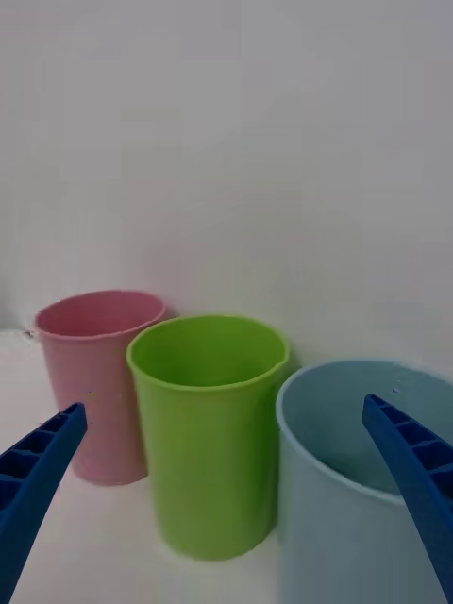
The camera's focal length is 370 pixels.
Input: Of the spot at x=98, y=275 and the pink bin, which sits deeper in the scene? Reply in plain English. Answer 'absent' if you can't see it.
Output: It's the spot at x=98, y=275.
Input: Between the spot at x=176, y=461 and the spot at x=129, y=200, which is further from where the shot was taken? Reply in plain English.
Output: It's the spot at x=129, y=200.
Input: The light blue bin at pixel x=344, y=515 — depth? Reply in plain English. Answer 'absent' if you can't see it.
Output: It's roughly 229 mm from the lens.
